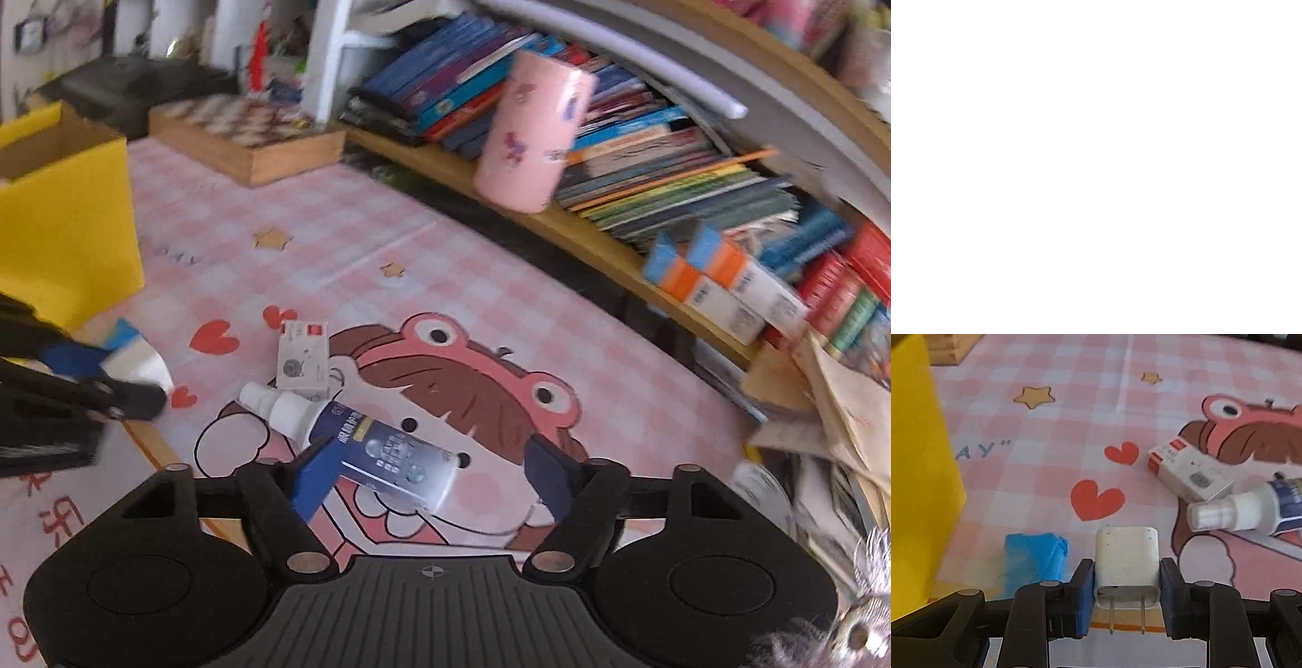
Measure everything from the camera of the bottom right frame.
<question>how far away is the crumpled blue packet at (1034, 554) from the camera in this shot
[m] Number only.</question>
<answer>0.182</answer>
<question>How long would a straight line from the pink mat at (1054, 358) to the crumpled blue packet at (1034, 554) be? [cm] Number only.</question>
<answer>24.0</answer>
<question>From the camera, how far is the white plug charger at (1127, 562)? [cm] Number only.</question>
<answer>13.2</answer>
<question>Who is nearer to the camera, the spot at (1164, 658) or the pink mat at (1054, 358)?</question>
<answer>spot at (1164, 658)</answer>
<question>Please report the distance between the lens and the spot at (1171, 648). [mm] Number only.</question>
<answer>174</answer>
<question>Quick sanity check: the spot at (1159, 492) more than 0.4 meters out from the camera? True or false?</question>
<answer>false</answer>
